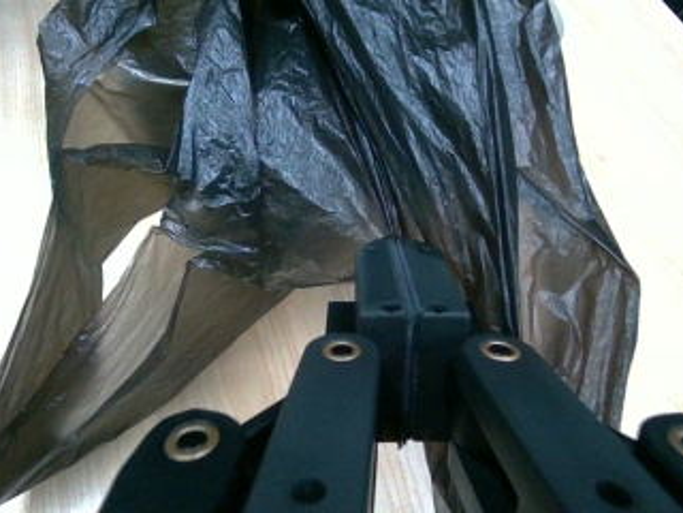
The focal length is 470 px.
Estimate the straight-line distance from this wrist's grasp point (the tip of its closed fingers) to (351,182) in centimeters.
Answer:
2.6

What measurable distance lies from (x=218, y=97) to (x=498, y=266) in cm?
7.4

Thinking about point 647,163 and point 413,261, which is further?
point 647,163

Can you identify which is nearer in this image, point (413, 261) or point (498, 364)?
point (498, 364)

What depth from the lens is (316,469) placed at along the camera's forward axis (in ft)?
0.165

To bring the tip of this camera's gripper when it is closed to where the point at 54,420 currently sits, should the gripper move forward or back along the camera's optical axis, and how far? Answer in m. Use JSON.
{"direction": "forward", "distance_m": 0.047}

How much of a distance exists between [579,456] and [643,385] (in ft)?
0.842

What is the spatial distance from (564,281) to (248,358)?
167 millimetres

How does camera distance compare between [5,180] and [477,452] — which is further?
[5,180]

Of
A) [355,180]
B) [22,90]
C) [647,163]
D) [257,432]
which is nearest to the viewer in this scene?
[257,432]

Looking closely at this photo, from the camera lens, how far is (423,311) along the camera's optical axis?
0.256 ft

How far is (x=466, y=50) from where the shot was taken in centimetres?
11.8

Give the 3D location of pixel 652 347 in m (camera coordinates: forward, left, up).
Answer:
(0.270, -0.183, -0.054)

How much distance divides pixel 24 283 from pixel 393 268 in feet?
0.733

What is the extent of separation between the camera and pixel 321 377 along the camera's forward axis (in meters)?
0.066

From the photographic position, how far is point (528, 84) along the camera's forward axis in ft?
0.408

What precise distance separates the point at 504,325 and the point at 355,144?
2.26 inches

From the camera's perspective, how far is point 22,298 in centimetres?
23.2

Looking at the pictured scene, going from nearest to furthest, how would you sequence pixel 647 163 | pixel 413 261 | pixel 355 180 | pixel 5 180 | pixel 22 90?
pixel 413 261 < pixel 355 180 < pixel 5 180 < pixel 22 90 < pixel 647 163

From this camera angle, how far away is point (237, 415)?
0.221 m

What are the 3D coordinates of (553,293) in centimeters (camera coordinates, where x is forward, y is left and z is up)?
(10.7, -4.9, -0.9)

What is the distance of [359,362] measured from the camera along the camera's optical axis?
69mm

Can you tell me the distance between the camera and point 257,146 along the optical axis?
0.107 meters

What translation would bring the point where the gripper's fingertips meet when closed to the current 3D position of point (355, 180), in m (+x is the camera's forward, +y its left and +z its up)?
(0.003, 0.007, 0.025)

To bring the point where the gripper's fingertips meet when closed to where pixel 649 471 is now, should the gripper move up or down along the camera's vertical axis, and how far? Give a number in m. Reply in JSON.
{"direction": "down", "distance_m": 0.019}

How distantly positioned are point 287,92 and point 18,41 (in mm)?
294

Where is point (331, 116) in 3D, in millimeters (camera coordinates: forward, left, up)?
(118, 2, 36)
